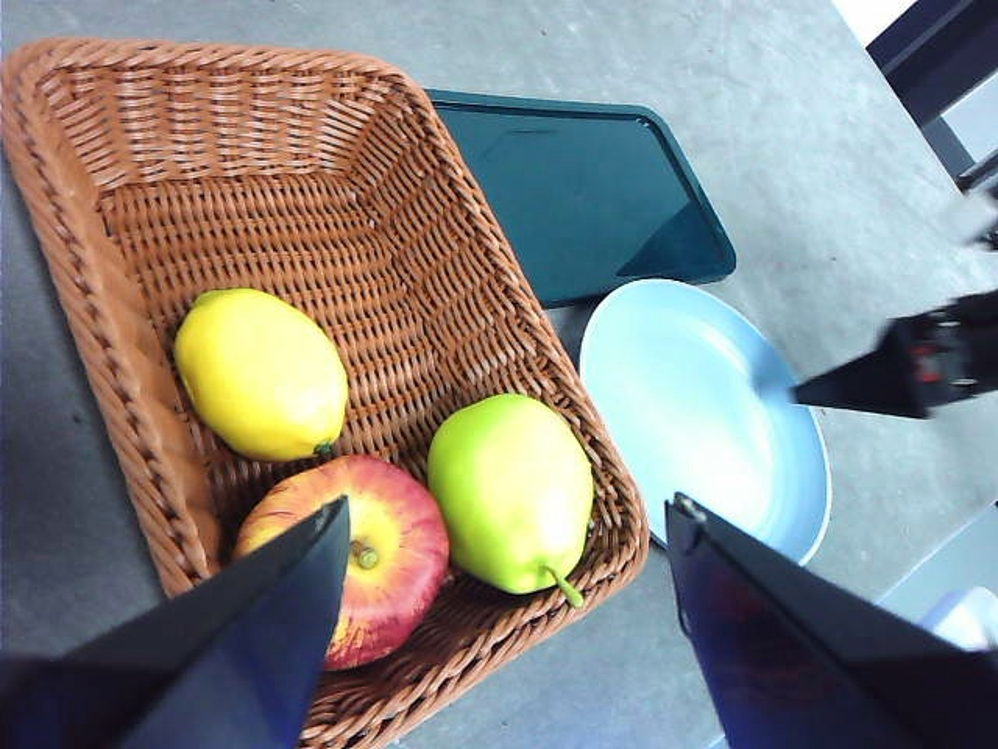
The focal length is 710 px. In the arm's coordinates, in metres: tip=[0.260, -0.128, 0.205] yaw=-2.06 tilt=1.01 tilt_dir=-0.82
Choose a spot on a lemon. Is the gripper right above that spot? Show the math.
Lemon: at (261, 370)
Spot straight below the gripper: (282, 684)
Error right in the image ≈ -0.038 m
Error up in the image ≈ 0.099 m
Image right, in the arm's axes = (cos(yaw), sin(yaw)) = (cos(-2.06), sin(-2.06)) = (-0.470, -0.883)
Image up, in the arm's axes = (-sin(yaw), cos(yaw)) = (0.883, -0.470)
Move = error right × image right + error up × image up = -0.038 × (-0.470, -0.883) + 0.099 × (0.883, -0.470) = (0.105, -0.013) m
New position = tip + move = (0.260, -0.128) + (0.105, -0.013) = (0.365, -0.141) m
Distance to move = √(0.105² + (-0.013)²) = 0.106 m
Lined up (within 0.02 m)? 0.106 ≥ 0.02, so no
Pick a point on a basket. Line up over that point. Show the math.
Basket: at (181, 170)
Spot straight below the gripper: (282, 684)
Error right in the image ≈ -0.090 m
Error up in the image ≈ 0.223 m
Image right, in the arm's axes = (cos(yaw), sin(yaw)) = (cos(-2.06), sin(-2.06)) = (-0.470, -0.883)
Image up, in the arm's axes = (-sin(yaw), cos(yaw)) = (0.883, -0.470)
Move = error right × image right + error up × image up = -0.090 × (-0.470, -0.883) + 0.223 × (0.883, -0.470) = (0.239, -0.025) m
New position = tip + move = (0.260, -0.128) + (0.239, -0.025) = (0.499, -0.153) m
Distance to move = √(0.239² + (-0.025)²) = 0.240 m
Already lined up (within 0.02 m)? 0.240 ≥ 0.02, so no
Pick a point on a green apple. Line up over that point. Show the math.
Green apple: at (510, 475)
Spot straight below the gripper: (282, 684)
Error right in the image ≈ 0.059 m
Error up in the image ≈ 0.068 m
Image right, in the arm's axes = (cos(yaw), sin(yaw)) = (cos(-2.06), sin(-2.06)) = (-0.470, -0.883)
Image up, in the arm's axes = (-sin(yaw), cos(yaw)) = (0.883, -0.470)
Move = error right × image right + error up × image up = 0.059 × (-0.470, -0.883) + 0.068 × (0.883, -0.470) = (0.032, -0.084) m
New position = tip + move = (0.260, -0.128) + (0.032, -0.084) = (0.292, -0.212) m
Distance to move = √(0.032² + (-0.084)²) = 0.090 m
Already lined up (within 0.02 m)? 0.090 ≥ 0.02, so no
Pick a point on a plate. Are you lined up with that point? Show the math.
Plate: at (688, 386)
Spot straight below the gripper: (282, 684)
Error right in the image ≈ 0.232 m
Error up in the image ≈ 0.200 m
Image right, in the arm's axes = (cos(yaw), sin(yaw)) = (cos(-2.06), sin(-2.06)) = (-0.470, -0.883)
Image up, in the arm's axes = (-sin(yaw), cos(yaw)) = (0.883, -0.470)
Move = error right × image right + error up × image up = 0.232 × (-0.470, -0.883) + 0.200 × (0.883, -0.470) = (0.068, -0.299) m
New position = tip + move = (0.260, -0.128) + (0.068, -0.299) = (0.328, -0.427) m
Distance to move = √(0.068² + (-0.299)²) = 0.307 m
Lined up (within 0.02 m)? 0.307 ≥ 0.02, so no
